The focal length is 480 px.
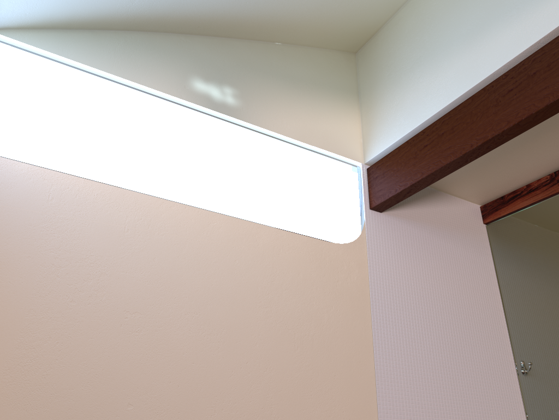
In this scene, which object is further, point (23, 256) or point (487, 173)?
point (487, 173)

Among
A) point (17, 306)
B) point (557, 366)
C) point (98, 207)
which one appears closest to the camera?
point (17, 306)

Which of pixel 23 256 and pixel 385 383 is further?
pixel 385 383

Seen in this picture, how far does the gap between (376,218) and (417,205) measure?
0.40 meters

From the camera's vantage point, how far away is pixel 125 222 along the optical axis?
202cm

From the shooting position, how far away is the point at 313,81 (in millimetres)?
3099

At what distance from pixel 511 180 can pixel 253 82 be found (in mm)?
1747

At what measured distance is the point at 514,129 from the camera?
6.90 feet

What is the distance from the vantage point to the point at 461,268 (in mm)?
3000

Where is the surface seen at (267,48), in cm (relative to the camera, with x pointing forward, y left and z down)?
(302, 8, -112)

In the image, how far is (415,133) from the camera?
2686mm

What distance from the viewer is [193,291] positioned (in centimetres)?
205

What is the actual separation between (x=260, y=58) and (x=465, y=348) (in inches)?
81.8

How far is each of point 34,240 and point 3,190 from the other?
0.23 metres

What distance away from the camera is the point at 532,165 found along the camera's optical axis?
2942 millimetres

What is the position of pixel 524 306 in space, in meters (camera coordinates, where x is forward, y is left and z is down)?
(2.92, -1.48, 0.47)

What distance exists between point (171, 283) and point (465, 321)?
1769 mm

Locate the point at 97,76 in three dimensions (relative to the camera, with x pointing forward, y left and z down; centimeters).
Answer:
(231, 87, -73)

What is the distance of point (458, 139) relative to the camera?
2.33m

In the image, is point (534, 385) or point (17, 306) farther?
point (534, 385)

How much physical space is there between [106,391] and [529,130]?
245cm

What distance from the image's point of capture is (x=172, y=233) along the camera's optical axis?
83.0 inches

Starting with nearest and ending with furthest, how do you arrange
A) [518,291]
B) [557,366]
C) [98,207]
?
[98,207] < [557,366] < [518,291]
